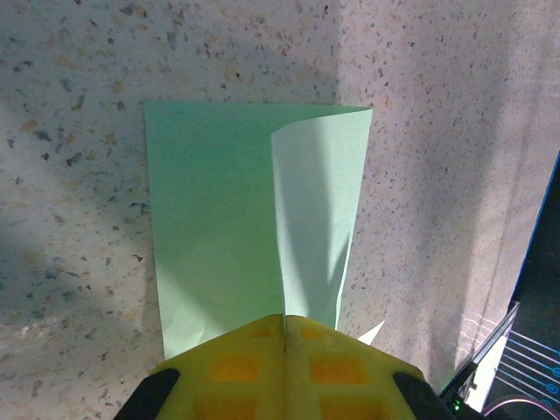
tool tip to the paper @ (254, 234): 47 millimeters
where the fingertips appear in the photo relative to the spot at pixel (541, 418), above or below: above
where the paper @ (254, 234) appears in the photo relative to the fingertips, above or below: above
